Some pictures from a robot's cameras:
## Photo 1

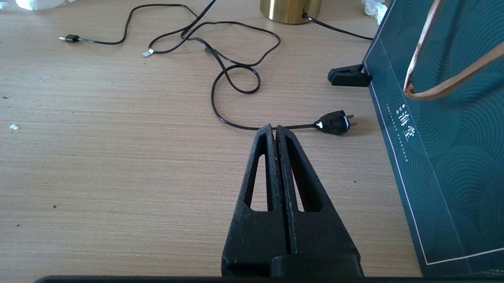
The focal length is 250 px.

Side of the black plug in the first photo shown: right.
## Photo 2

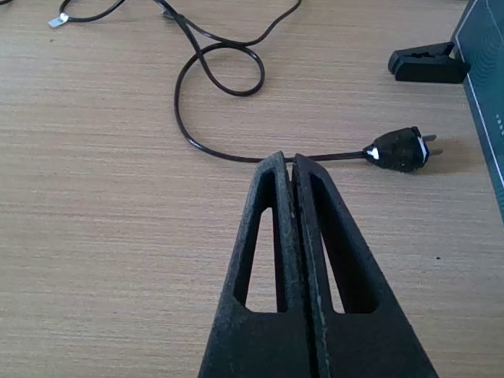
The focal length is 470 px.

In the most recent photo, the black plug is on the right.
